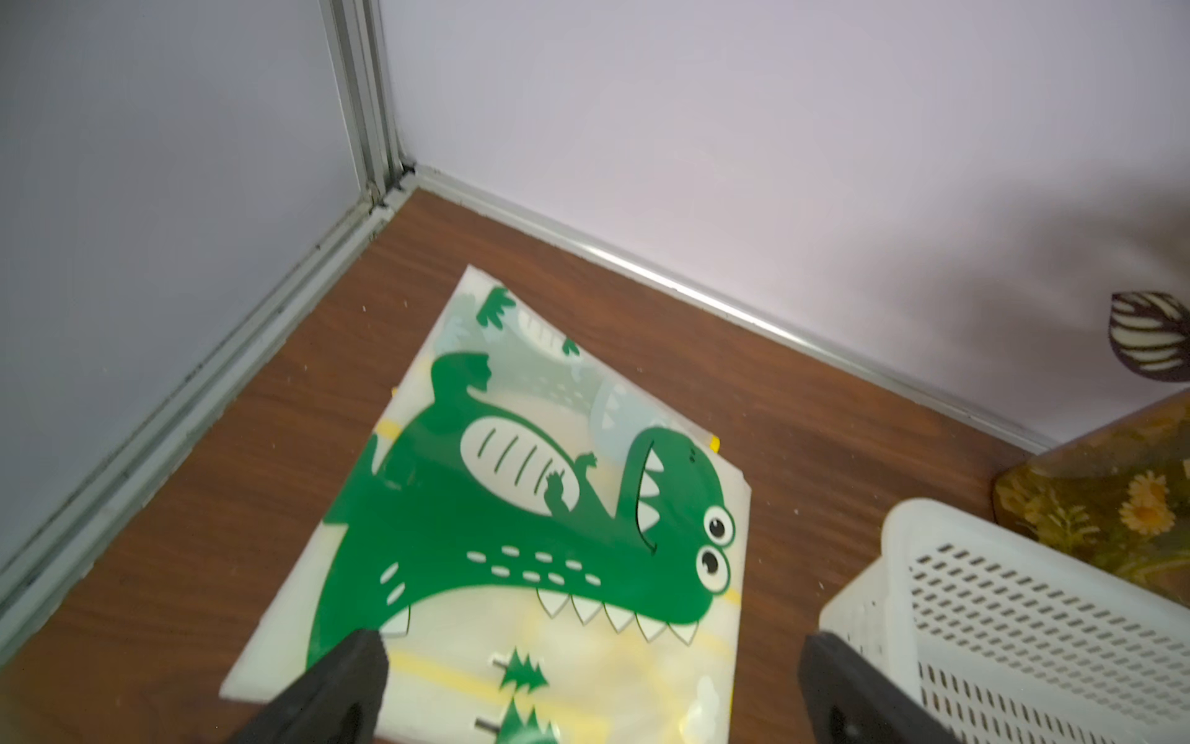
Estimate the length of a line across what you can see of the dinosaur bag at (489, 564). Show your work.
True size ≈ 22.8 cm
Endpoints: (346, 480), (729, 706)
Size in the image = √((729 - 346)² + (706 - 480)²) = 445 px
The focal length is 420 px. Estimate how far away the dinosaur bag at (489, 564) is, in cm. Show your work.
Distance from the camera = focal length · true size / size in the image = 420 · 22.8 / 445 = 21.5 cm
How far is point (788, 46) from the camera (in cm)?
28.6
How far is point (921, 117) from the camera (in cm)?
29.5
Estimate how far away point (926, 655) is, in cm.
29.5
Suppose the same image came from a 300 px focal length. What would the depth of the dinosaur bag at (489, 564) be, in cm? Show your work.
Distance from the camera = focal length · true size / size in the image = 300 · 22.8 / 445 = 15.4 cm
